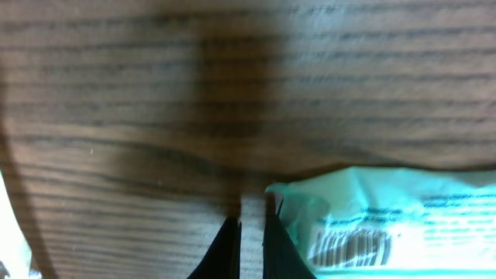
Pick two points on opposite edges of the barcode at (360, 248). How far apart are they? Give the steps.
Real size ≈ 3.0 cm
Edges: (314, 249), (391, 248)
Size in pixels = √((391 − 314)² + (249 − 248)²) = 77 px
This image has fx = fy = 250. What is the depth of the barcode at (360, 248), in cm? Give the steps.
Distance from the camera = focal length × real size ÷ size in pixels = 250 × 3.0 ÷ 77 = 9.7 cm
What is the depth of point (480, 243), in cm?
10.0
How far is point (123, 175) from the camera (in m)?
0.091
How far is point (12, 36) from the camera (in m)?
0.076
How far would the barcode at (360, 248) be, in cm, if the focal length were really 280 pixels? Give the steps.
Distance from the camera = focal length × real size ÷ size in pixels = 280 × 3.0 ÷ 77 = 10.9 cm
